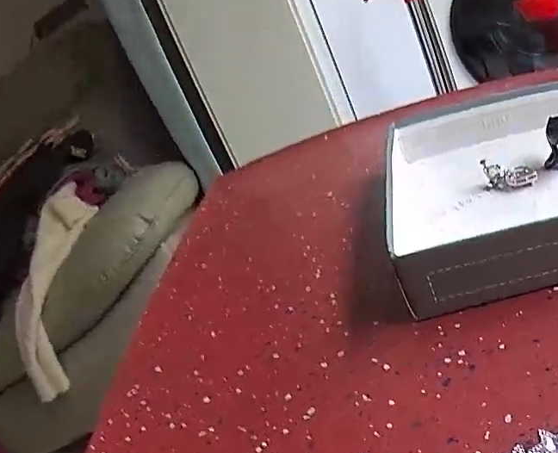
- Now find how far point (84, 255) is from point (279, 77). Answer in inches. No need to be exact.
- 21 in
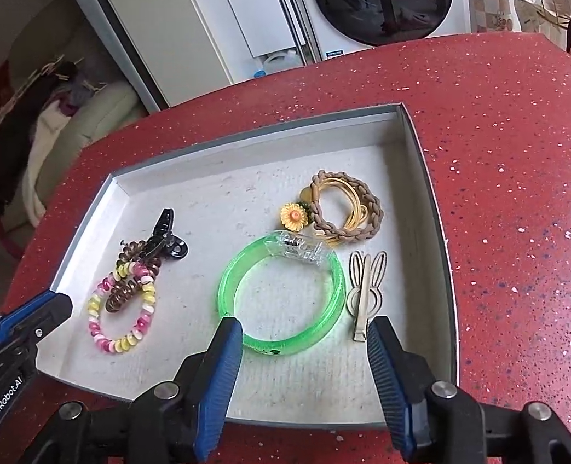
- Now find how far point (154, 414) is from point (194, 17). Answer in inches. No need to be exact.
- 41 in
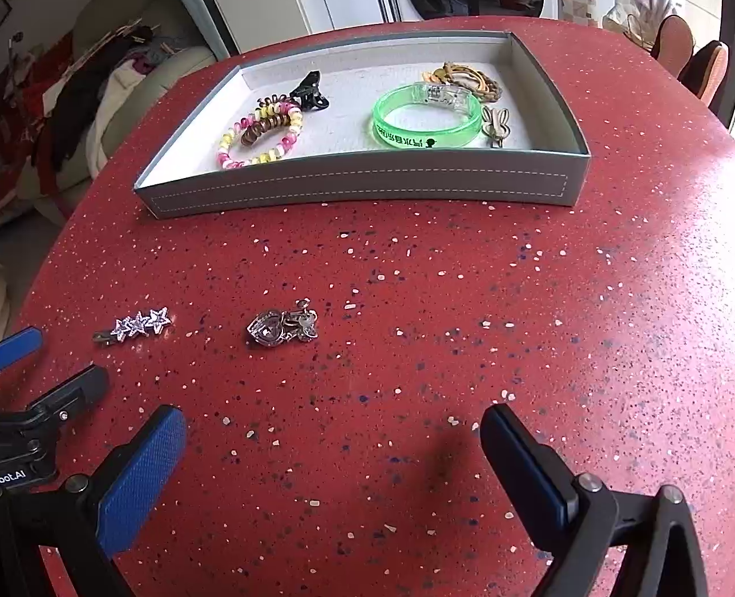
- Now find how far point (507, 489) is from point (459, 200). Answer in inches. No need to be exact.
- 6 in
